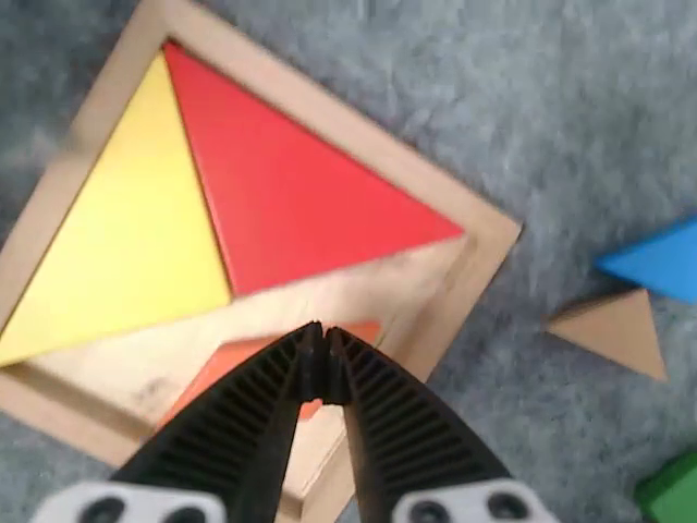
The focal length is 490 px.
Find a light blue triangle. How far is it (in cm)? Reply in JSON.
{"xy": [661, 264], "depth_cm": 15.5}
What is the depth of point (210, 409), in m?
0.093
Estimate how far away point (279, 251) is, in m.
0.144
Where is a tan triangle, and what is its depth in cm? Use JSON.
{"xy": [613, 327], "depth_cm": 15.7}
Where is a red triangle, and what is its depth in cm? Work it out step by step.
Location: (298, 211)
Edges: (227, 273), (315, 136)
Size in pixels = √((315 - 227)² + (273 - 136)²) = 163 px
Real size ≈ 4.7 cm
Depth = focal length × real size / size in pixels = 490 × 4.7 / 163 = 14.1 cm
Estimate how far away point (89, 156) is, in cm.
13.6
